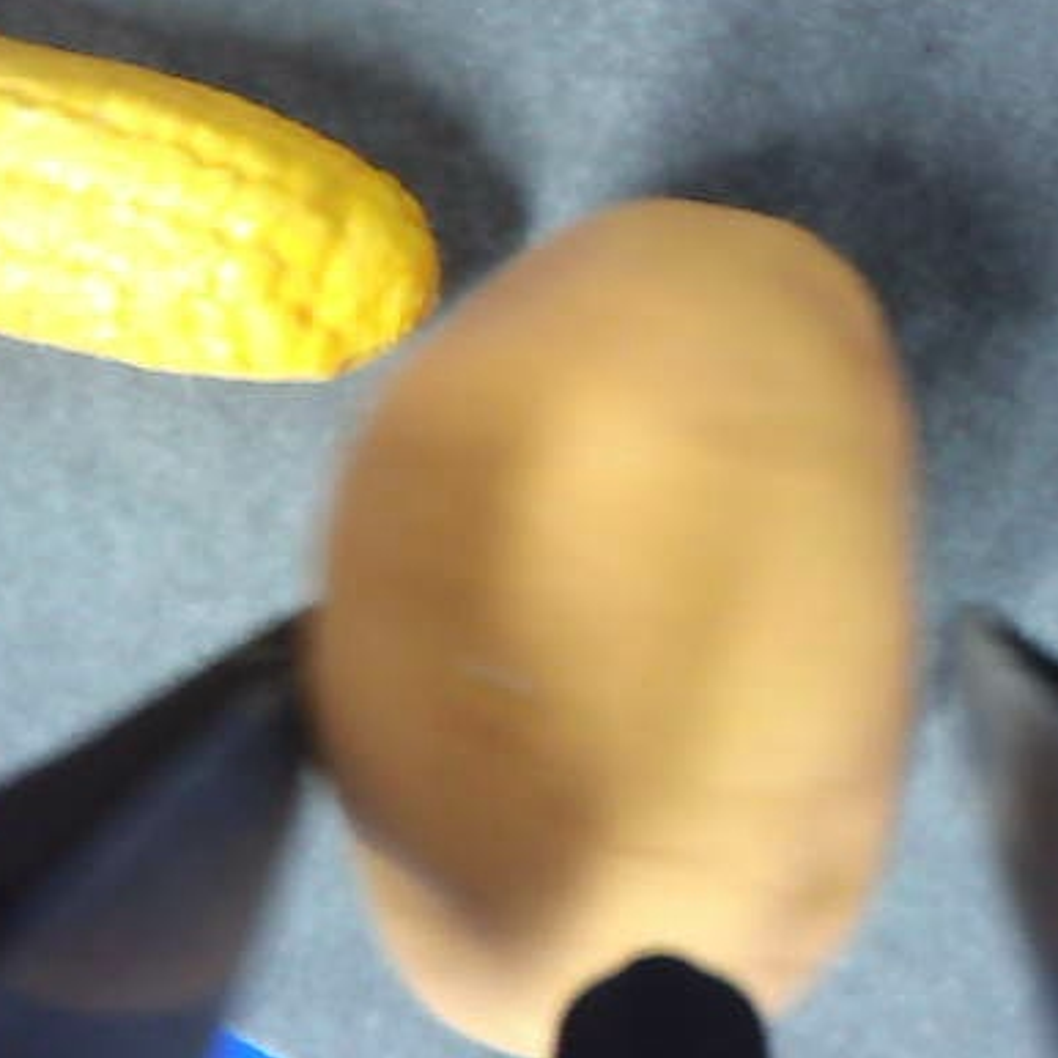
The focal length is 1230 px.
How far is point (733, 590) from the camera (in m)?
0.100
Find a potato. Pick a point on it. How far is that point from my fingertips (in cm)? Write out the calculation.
Where the fingertips would meet: pixel (640, 637), depth ≈ 13.4 cm
Potato: pixel (620, 566), depth ≈ 10.0 cm
Ahead = object depth - fingertip depth = 10.0 - 13.4 = -3.4 cm
Right of the fingertips ≈ -0.2 cm
Down from the fingertips ≈ -1.2 cm
Straight-line distance = sqrt(ahead^2 + right^2 + down^2) = sqrt((-3.4)^2 + (-0.2)^2 + (-1.2)^2) = 3.6 cm
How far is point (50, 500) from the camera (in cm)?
18.3
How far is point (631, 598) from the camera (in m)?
0.100
